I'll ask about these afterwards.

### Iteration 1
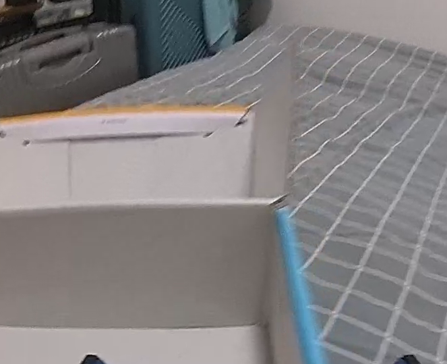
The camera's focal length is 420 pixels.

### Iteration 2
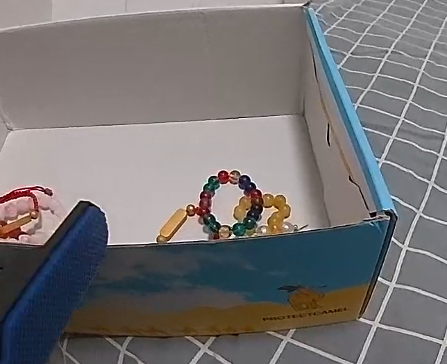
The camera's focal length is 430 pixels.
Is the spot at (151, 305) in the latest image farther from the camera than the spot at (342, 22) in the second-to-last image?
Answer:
No
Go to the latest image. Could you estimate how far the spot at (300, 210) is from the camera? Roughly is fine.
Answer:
34cm
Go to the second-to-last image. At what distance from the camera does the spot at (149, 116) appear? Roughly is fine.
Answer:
50cm
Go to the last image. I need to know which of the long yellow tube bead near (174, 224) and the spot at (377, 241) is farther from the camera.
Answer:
The long yellow tube bead near (174, 224)
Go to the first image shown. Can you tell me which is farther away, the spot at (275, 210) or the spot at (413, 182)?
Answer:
The spot at (413, 182)
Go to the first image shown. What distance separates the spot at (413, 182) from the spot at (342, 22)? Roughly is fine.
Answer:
79cm
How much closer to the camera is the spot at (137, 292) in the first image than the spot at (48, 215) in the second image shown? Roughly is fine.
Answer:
5cm
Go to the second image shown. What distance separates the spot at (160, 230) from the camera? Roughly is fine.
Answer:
34cm
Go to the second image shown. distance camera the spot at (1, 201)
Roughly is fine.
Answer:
35cm
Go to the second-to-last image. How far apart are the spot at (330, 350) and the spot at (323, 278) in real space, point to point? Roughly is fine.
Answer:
9cm
